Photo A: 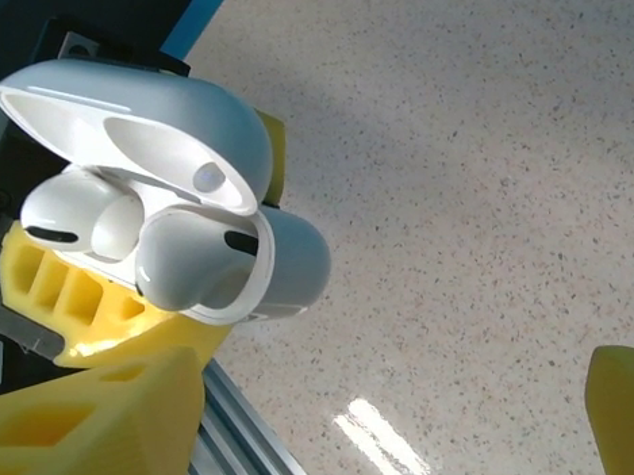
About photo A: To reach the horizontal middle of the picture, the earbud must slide right.
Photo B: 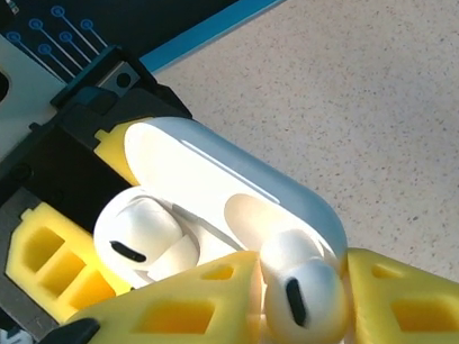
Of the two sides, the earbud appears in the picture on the right.
